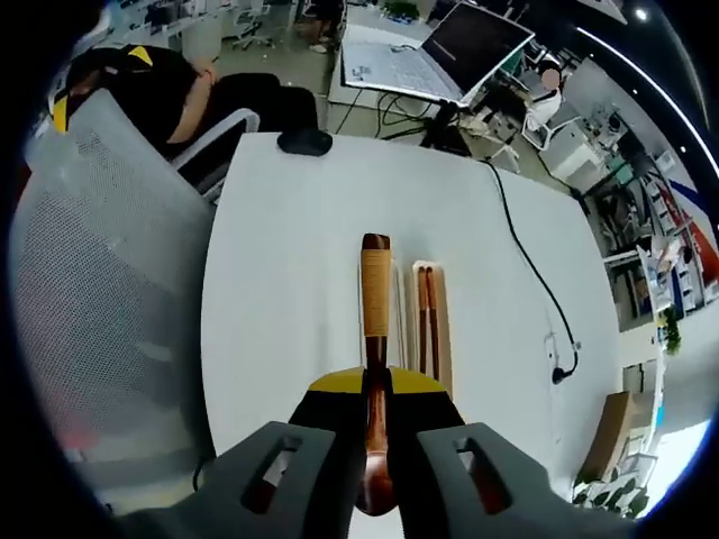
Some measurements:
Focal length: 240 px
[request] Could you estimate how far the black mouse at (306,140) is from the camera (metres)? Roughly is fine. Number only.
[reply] 0.36
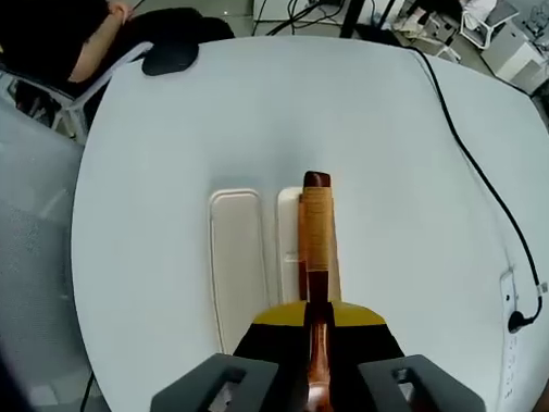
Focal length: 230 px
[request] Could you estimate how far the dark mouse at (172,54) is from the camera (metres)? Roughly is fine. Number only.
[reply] 0.27
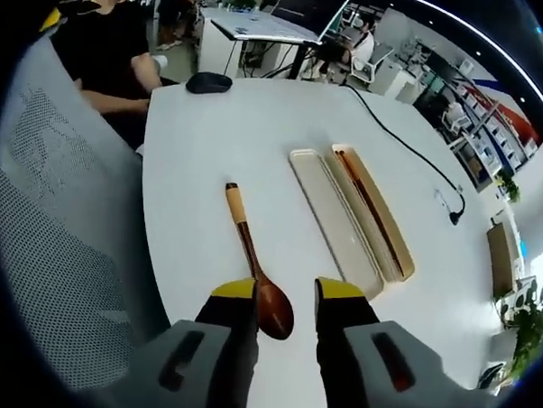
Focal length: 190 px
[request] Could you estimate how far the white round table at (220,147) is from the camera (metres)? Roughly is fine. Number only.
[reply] 0.27
